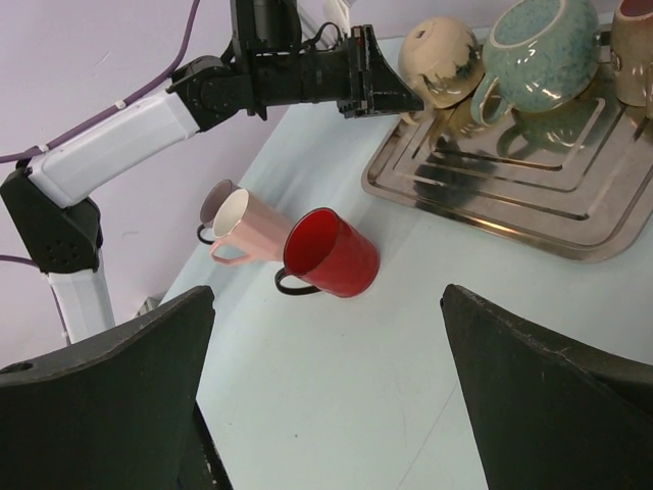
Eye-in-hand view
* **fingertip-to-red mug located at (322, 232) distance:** 35.6 cm.
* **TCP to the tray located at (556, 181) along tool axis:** 21.0 cm.
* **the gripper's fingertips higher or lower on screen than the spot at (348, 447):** Higher.
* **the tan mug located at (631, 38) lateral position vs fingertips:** Right by 24.3 cm.
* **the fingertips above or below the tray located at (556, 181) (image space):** Below.
